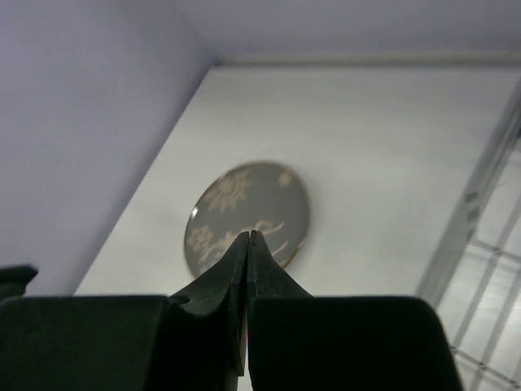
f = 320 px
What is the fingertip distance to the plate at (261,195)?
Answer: 36.1 centimetres
